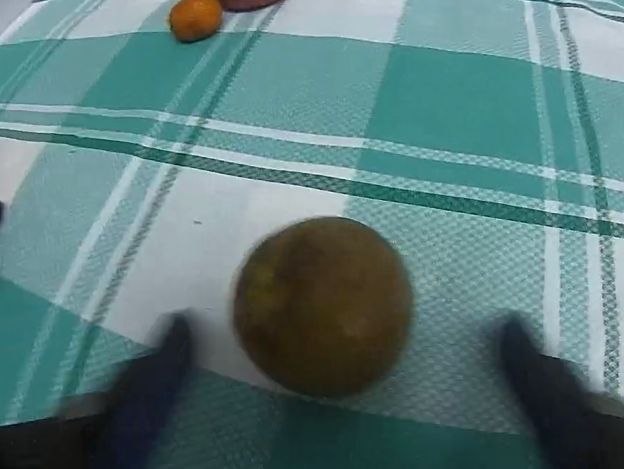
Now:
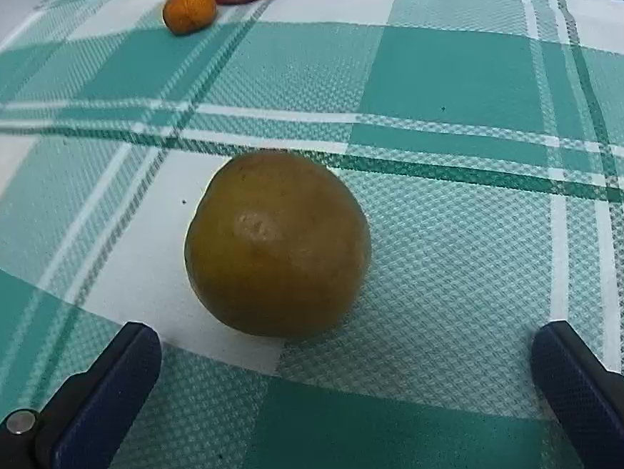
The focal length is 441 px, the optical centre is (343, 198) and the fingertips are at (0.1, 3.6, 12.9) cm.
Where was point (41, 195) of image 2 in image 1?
[50, 207]
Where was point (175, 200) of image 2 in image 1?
[188, 220]
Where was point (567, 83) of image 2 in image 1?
[565, 111]
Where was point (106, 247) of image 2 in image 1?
[121, 265]
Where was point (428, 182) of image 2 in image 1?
[432, 212]
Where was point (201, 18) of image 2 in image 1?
[207, 27]
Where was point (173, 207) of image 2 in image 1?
[186, 227]
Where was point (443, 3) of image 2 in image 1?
[448, 21]
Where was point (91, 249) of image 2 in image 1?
[106, 267]
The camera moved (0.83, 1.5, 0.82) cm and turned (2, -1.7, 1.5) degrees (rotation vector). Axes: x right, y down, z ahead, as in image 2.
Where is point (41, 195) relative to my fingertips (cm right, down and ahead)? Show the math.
Match in image 1: (50, 207)
Lens distortion: too large to triangulate
Estimated depth ≈ 16.9 cm
Right of the camera ≈ -14.0 cm
Down from the camera ≈ -0.1 cm
From the fingertips = (right, down, depth) - fingertips = (-14.0, -0.1, 16.9) - (0.1, 3.6, 12.9) = (-14.1, -3.7, 4.0) cm
Between the fingers? no
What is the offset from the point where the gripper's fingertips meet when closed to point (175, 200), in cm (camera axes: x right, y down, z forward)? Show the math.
Match in image 1: (188, 220)
Lens distortion: small
Without the rotation = (188, 220) rotated by (-2, 1.7, -1.5) degrees = (203, 239)
Shift in y = 239 - 200 = 39 px
Pixels from centre = 239 - 198 = 41 px
Depth = (focal length × move down - pixels from centre × move ahead) / shift = (441 × 1.5 - 41 × 0.82) / 39 = (661.5 - 33.62) / 39 = 627.88 / 39 = 16.1 cm
Right of the camera ≈ -6.5 cm
Down from the camera ≈ 0.1 cm
From the fingertips = (right, down, depth) - fingertips = (-6.5, 0.1, 16.1) - (0.1, 3.6, 12.9) = (-6.6, -3.5, 3.2) cm
Between the fingers? no
